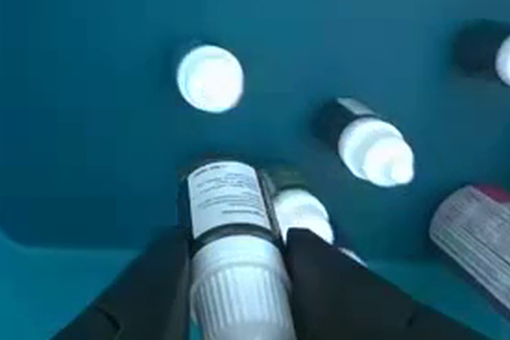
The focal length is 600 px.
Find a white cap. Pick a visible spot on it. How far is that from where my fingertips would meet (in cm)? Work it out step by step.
Where the fingertips would meet: pixel (235, 249), depth ≈ 10.9 cm
White cap: pixel (209, 76), depth ≈ 16.4 cm
Ahead = object depth - fingertip depth = 16.4 - 10.9 = 5.5 cm
Right of the fingertips ≈ -0.2 cm
Down from the fingertips ≈ -3.8 cm
Straight-line distance = √(ahead² + right² + down²) = √(5.5² + (-0.2)² + (-3.8)²) = 6.7 cm
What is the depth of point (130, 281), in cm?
8.2
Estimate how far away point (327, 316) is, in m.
0.080
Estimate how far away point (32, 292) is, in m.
0.196
